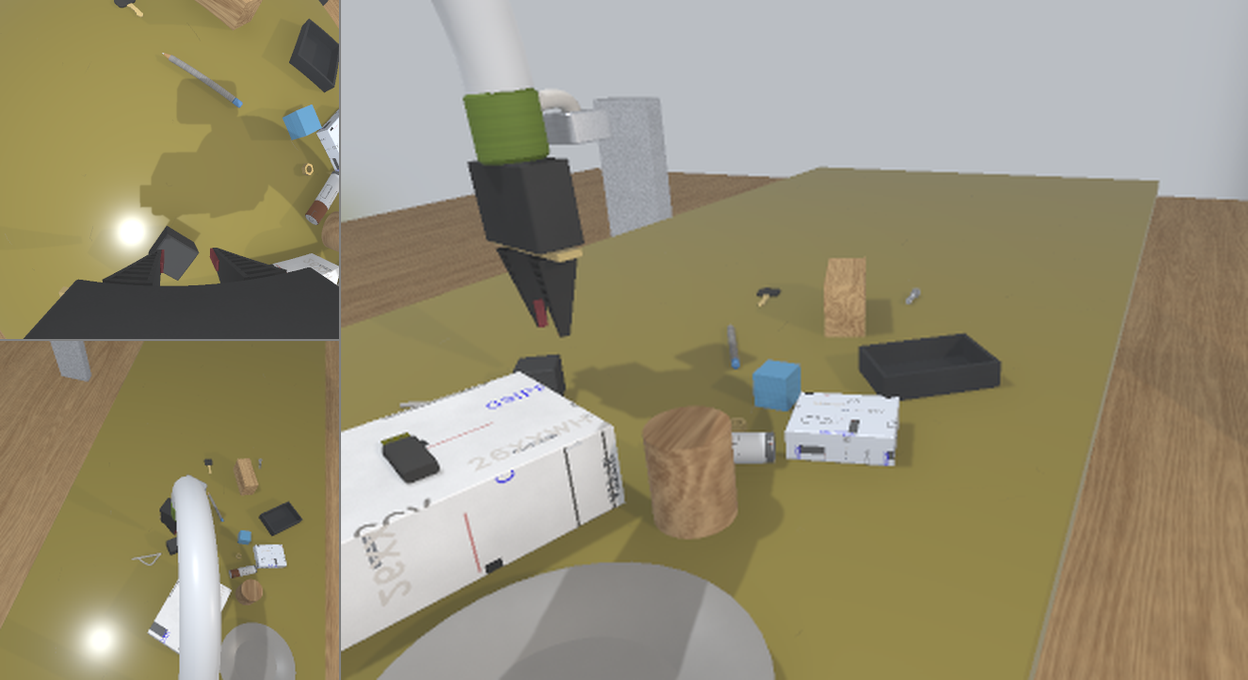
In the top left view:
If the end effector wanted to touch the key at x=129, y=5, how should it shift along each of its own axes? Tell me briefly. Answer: Move 0.067 m to the left, 0.277 m up and 0.060 m forward.
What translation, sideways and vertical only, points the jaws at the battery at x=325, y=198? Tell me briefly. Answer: 0.166 m to the right and 0.028 m up to line up with the battery at x=325, y=198.
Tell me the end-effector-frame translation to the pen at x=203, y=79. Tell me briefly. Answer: Shift 0.022 m to the right, 0.155 m up and 0.057 m forward.
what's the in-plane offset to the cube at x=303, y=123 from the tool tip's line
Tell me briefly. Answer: It needs 0.125 m to the right and 0.109 m up.
